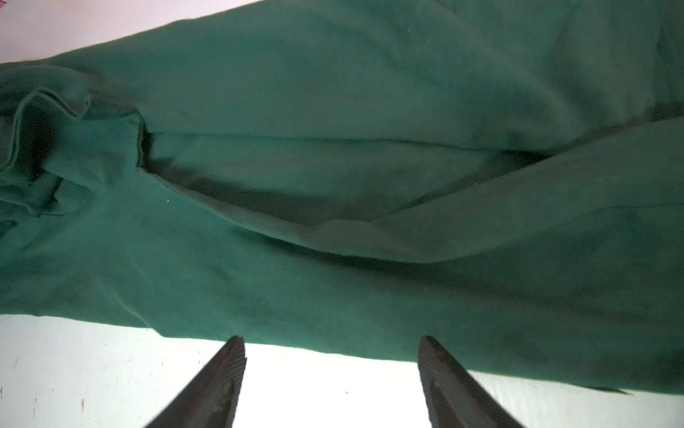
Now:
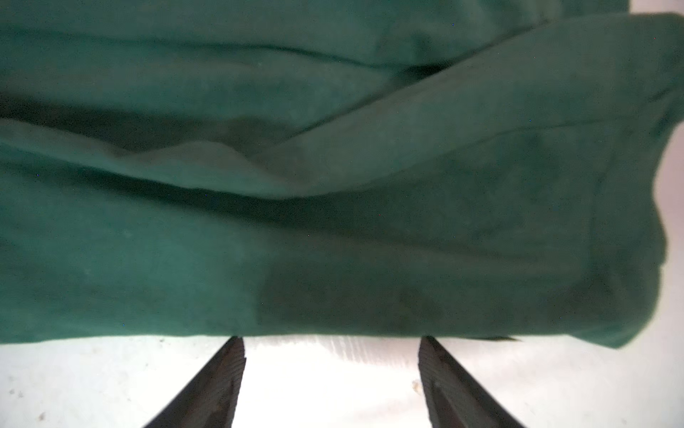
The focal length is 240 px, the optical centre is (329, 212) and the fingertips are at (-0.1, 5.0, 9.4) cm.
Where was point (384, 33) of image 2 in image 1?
[480, 128]
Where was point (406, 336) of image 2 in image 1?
[511, 375]
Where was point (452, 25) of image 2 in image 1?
[543, 125]
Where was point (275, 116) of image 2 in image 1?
[392, 191]
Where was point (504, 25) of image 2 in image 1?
[592, 123]
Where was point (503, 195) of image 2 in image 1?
[604, 260]
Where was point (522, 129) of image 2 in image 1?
[617, 207]
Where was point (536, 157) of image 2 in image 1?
[634, 229]
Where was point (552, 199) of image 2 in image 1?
[658, 266]
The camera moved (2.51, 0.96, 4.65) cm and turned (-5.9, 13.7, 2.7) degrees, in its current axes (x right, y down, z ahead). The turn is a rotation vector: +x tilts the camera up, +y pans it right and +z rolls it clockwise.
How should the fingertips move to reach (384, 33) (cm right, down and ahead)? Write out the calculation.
In image 1: (480, 128)
Lens distortion: small
Corrected for the turn = (480, 128) rotated by (5.9, -13.7, -2.7) degrees = (409, 105)
Parallax in y = 105 − 33 = 72 px
Pixels from centre = 105 − 212 = -107 px
Depth = (focal length × move down − pixels from centre × move ahead) / parallax = (240 × 0.96 − (-107) × 4.65) / 72 = (230.4 − (-497.55)) / 72 = 727.95 / 72 = 10.1 cm
Right of the camera ≈ 2.4 cm
Down from the camera ≈ -7.1 cm
From the fingertips = (right, down, depth) − fingertips = (2.4, -7.1, 10.1) − (-0.1, 5.0, 9.4) = (2.5, -12.1, 0.7) cm
If I closed now, would that point be between the fingertips? no
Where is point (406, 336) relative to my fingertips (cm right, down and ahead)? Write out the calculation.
In image 1: (511, 375)
Lens distortion: small, but non-square pixels can throw off triangulation
Depth ≈ 11.2 cm
Right of the camera ≈ 3.6 cm
Down from the camera ≈ 5.4 cm
From the fingertips = (right, down, depth) − fingertips = (3.6, 5.4, 11.2) − (-0.1, 5.0, 9.4) = (3.7, 0.4, 1.8) cm
If I closed now, would that point be between the fingertips? maybe
